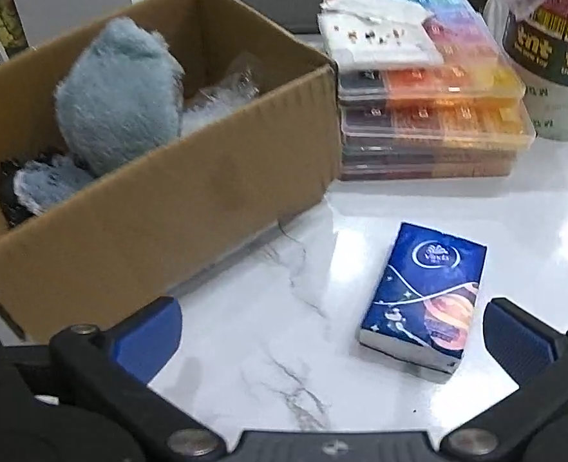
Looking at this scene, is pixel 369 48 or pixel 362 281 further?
pixel 369 48

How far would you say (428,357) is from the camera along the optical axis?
0.22m

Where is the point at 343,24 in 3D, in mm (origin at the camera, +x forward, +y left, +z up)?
(323, -41, 149)

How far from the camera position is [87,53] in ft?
0.86

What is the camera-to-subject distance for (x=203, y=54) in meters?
0.35

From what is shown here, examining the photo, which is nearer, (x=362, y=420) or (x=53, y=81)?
(x=362, y=420)

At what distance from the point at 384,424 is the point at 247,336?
0.09m

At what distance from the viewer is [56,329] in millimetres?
212

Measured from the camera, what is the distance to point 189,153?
0.676ft

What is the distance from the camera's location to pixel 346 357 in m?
0.24

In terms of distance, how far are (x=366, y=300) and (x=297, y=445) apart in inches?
8.07

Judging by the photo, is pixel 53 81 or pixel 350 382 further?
pixel 53 81

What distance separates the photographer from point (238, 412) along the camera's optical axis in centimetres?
22.6

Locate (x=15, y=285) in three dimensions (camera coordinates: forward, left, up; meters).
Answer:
(0.184, 0.117, -0.026)

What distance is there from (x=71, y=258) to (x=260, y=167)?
10.1cm

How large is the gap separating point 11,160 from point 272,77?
195 millimetres

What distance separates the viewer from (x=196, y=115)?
295 millimetres
